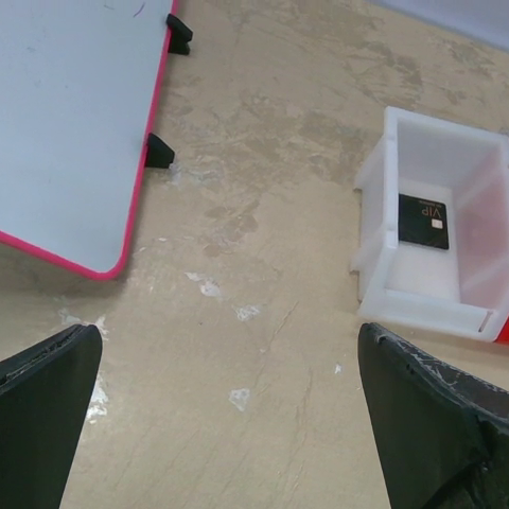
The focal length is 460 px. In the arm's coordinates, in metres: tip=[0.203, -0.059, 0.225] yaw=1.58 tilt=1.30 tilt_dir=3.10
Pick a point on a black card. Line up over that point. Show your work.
Black card: pixel (423, 212)
Spot straight below the gripper: (188, 420)
Offset right in the picture ~ 0.218 m
Offset up in the picture ~ 0.199 m
Picture right, in the arm's axes = (cos(yaw), sin(yaw)) = (cos(1.58), sin(1.58)) = (-0.009, 1.000)
Picture up, in the arm's axes = (-sin(yaw), cos(yaw)) = (-1.000, -0.009)
Move = offset right * picture right + offset up * picture up = 0.218 * (-0.009, 1.000) + 0.199 * (-1.000, -0.009) = (-0.201, 0.216) m
New position = tip + move = (0.203, -0.059) + (-0.201, 0.216) = (0.002, 0.157) m
Length of the move = sqrt((-0.201)**2 + 0.216**2) = 0.295 m
Lined up already (within 0.02 m)? 0.295 >= 0.02, so no
